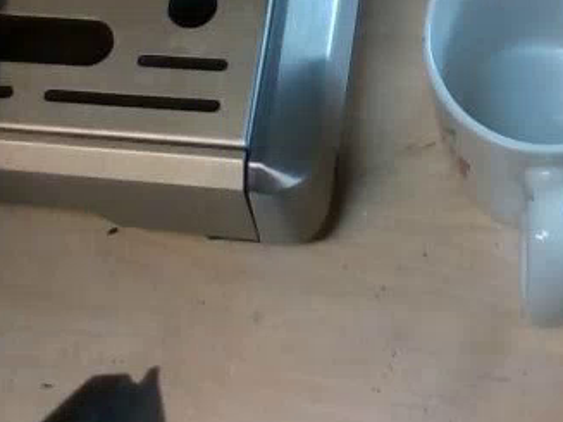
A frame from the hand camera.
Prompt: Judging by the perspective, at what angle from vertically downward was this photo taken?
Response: 21 degrees

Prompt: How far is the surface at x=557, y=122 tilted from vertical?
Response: 88 degrees

